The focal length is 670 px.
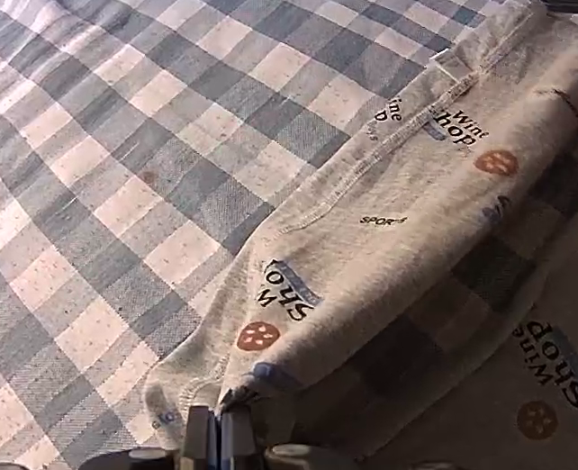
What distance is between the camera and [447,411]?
0.831 ft

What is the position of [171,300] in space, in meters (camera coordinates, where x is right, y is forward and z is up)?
(-0.056, 0.314, -0.031)

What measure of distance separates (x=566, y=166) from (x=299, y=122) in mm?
145

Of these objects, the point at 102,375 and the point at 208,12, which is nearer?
the point at 102,375

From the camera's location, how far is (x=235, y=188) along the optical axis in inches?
13.59

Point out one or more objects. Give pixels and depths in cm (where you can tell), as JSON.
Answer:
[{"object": "checked bed", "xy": [29, 141], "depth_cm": 40.1}, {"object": "grey printed pants", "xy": [398, 213]}]

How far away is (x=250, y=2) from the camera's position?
0.43 m

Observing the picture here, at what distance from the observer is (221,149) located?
1.190ft

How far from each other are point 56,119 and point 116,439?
0.22 m

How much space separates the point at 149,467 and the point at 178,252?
23.3 centimetres

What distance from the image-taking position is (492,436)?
0.804ft

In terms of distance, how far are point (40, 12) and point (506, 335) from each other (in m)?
0.42

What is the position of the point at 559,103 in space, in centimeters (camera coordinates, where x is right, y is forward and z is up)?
(11.1, 25.4, 5.3)

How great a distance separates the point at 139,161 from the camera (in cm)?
37.0

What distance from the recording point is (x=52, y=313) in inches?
12.70

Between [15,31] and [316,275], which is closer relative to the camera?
[316,275]

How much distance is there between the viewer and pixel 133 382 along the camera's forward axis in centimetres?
29.2

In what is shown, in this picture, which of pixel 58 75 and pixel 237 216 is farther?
pixel 58 75
